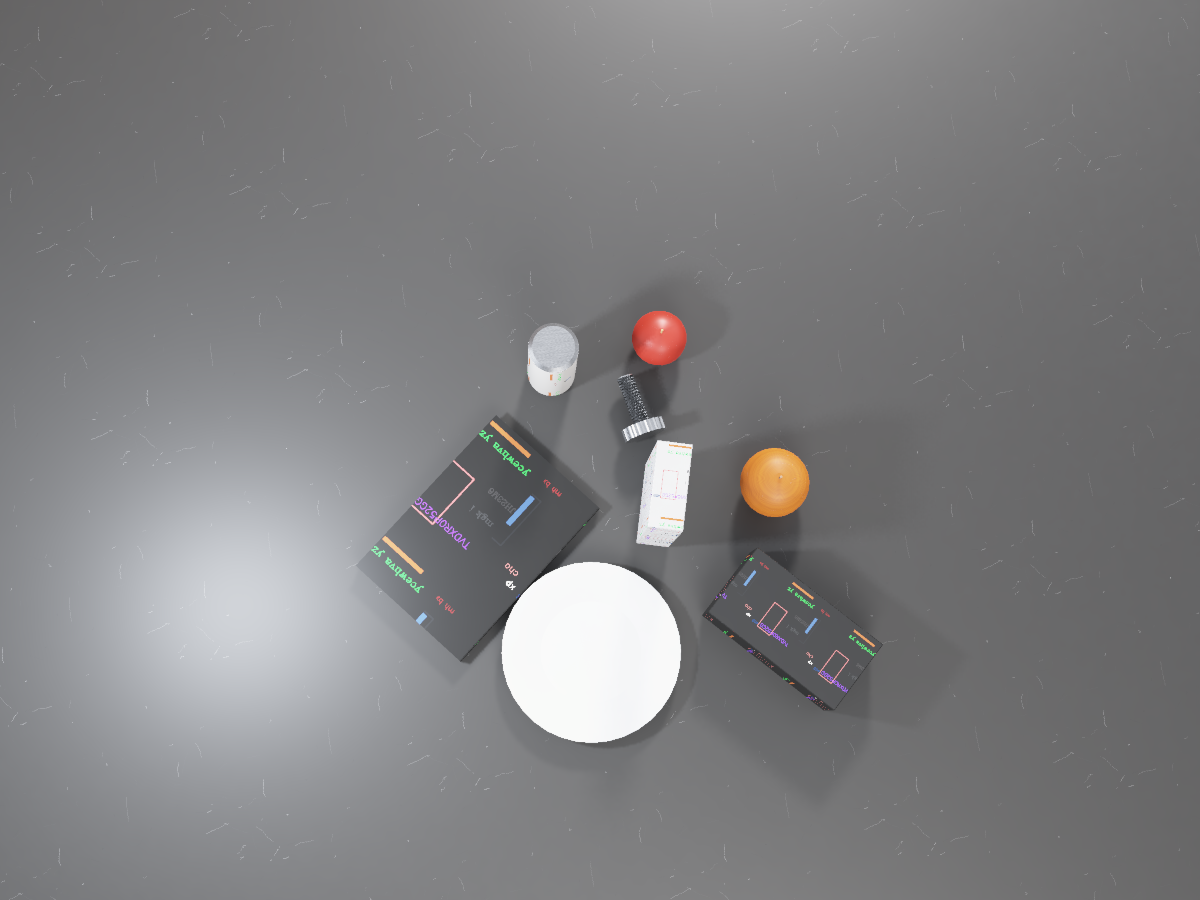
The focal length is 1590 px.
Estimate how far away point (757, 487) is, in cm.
171.5
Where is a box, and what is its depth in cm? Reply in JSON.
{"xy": [664, 494], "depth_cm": 160.7}
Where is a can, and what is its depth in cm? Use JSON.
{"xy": [552, 359], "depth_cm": 165.3}
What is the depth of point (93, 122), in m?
1.808
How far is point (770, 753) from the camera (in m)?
1.732
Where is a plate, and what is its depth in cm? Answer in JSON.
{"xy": [591, 652], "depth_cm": 173.6}
